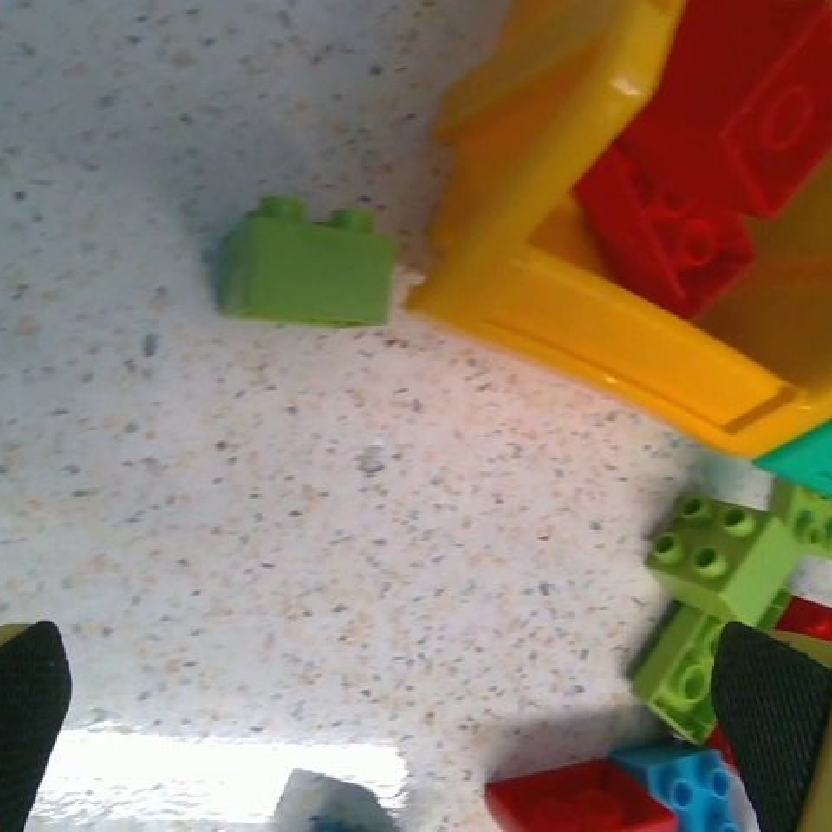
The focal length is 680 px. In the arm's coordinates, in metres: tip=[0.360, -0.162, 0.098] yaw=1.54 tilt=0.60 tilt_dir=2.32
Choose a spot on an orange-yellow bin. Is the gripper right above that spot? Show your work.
Orange-yellow bin: pixel (825, 321)
Where the gripper would land: (244, 531)
Error right in the picture ≈ 0.147 m
Error up in the picture ≈ 0.054 m
Picture right, in the arm's axes = (cos(yaw), sin(yaw)) = (cos(1.54), sin(1.54)) = (0.031, 1.000)
Picture up, in the arm's axes = (-sin(yaw), cos(yaw)) = (-1.000, 0.031)
Move = error right × picture right + error up × picture up = 0.147 × (0.031, 1.000) + 0.054 × (-1.000, 0.031) = (-0.049, 0.149) m
Target = tip + move = (0.360, -0.162) + (-0.049, 0.149) = (0.311, -0.013) m
Length of the move = √((-0.049)² + 0.149²) = 0.157 m
Lined up (within 0.02 m)? 0.157 ≥ 0.02, so no
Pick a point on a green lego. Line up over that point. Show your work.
Green lego: pixel (295, 269)
Where the gripper would land: (244, 531)
Error right in the picture ≈ 0.004 m
Error up in the picture ≈ 0.061 m
Picture right, in the arm's axes = (cos(yaw), sin(yaw)) = (cos(1.54), sin(1.54)) = (0.031, 1.000)
Picture up, in the arm's axes = (-sin(yaw), cos(yaw)) = (-1.000, 0.031)
Move = error right × picture right + error up × picture up = 0.004 × (0.031, 1.000) + 0.061 × (-1.000, 0.031) = (-0.061, 0.006) m
Target = tip + move = (0.360, -0.162) + (-0.061, 0.006) = (0.299, -0.156) m
Length of the move = √((-0.061)² + 0.006²) = 0.061 m
Lined up already (within 0.02 m)? 0.061 ≥ 0.02, so no
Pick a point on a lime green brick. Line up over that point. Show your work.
Lime green brick: pixel (725, 555)
Where the gripper would land: (244, 531)
Error right in the picture ≈ 0.140 m
Error up in the picture ≈ -0.016 m
Picture right, in the arm's axes = (cos(yaw), sin(yaw)) = (cos(1.54), sin(1.54)) = (0.031, 1.000)
Picture up, in the arm's axes = (-sin(yaw), cos(yaw)) = (-1.000, 0.031)
Move = error right × picture right + error up × picture up = 0.140 × (0.031, 1.000) + (-0.016) × (-1.000, 0.031) = (0.020, 0.140) m
Target = tip + move = (0.360, -0.162) + (0.020, 0.140) = (0.380, -0.022) m
Length of the move = √(0.020² + 0.140²) = 0.141 m
Lined up already (within 0.02 m)? 0.141 ≥ 0.02, so no
